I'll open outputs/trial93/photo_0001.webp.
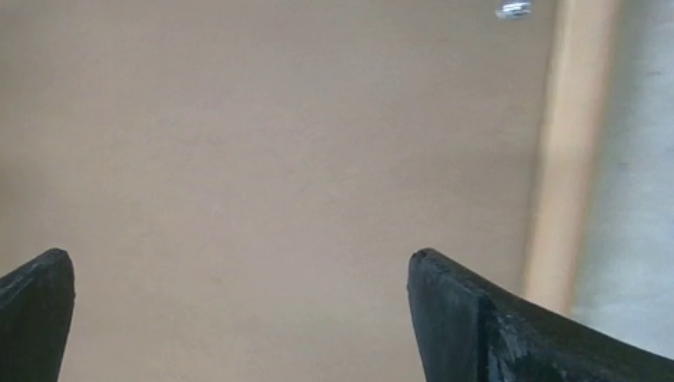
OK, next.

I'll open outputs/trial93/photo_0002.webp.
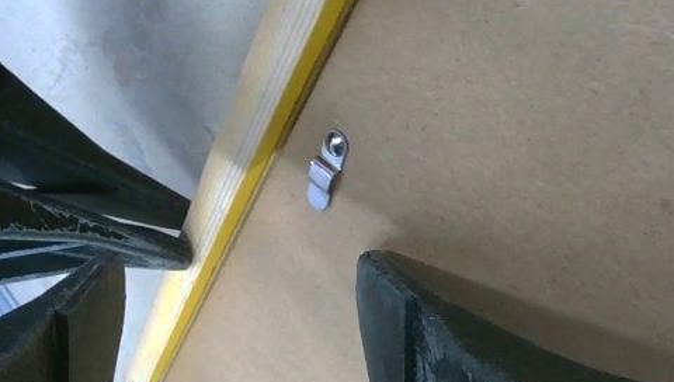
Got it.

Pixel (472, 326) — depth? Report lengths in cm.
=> Approx. 9.9 cm
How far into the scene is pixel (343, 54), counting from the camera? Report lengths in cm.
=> Approx. 14.3 cm
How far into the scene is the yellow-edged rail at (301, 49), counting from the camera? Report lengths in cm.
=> Approx. 14.2 cm
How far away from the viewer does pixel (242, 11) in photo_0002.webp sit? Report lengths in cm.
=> Approx. 17.6 cm
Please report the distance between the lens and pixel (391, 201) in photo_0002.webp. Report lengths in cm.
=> Approx. 14.7 cm
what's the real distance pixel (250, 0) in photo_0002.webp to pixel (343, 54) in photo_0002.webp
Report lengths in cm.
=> Approx. 4.4 cm
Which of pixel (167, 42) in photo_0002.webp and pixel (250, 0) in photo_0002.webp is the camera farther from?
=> Pixel (167, 42) in photo_0002.webp
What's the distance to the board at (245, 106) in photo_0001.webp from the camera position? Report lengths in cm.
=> Approx. 26.8 cm
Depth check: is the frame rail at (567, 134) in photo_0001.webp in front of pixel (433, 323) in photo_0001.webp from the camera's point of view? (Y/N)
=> N
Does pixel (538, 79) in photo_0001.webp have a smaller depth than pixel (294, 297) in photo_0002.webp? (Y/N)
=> N
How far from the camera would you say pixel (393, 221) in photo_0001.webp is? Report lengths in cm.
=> Approx. 25.1 cm
